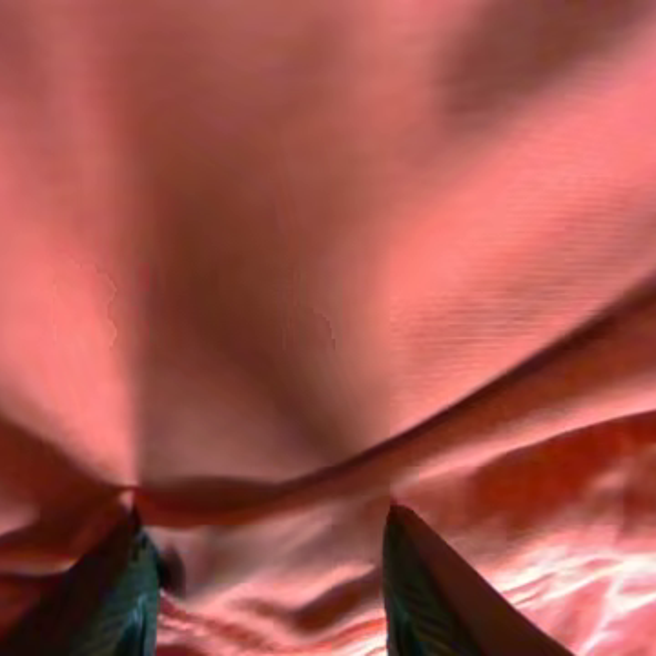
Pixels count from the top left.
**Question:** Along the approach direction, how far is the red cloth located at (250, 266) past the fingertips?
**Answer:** 15 millimeters

